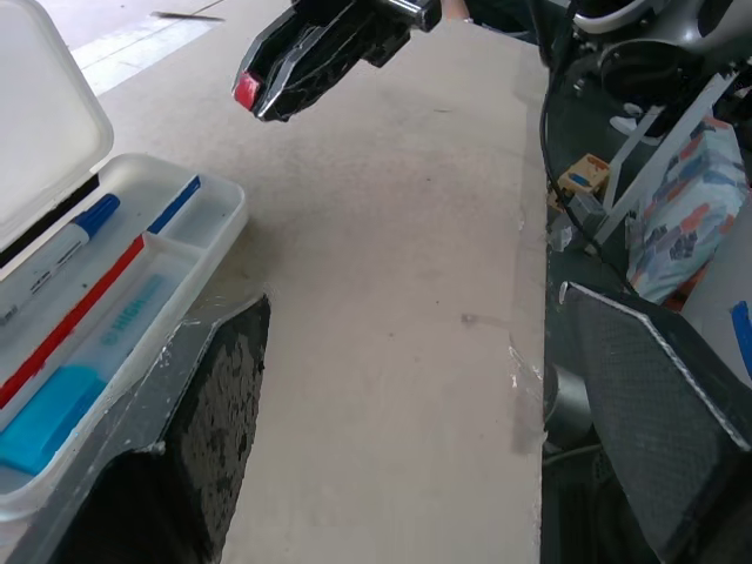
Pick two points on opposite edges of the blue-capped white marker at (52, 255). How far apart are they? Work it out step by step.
Physical span: about 1.3 cm
Edge pixels: (42, 246), (62, 265)
Span in pixels = sqrt((62 - 42)^2 + (265 - 246)^2) = 28 px
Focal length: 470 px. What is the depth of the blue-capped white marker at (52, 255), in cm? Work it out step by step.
Depth = focal length * physical span / span in pixels = 470 * 1.3 / 28 = 21.8 cm
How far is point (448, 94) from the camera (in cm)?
44.7
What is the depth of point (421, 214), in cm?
31.3
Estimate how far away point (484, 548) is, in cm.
17.9
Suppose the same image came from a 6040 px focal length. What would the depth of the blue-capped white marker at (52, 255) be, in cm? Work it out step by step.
Depth = focal length * physical span / span in pixels = 6040 * 1.3 / 28 = 280.4 cm
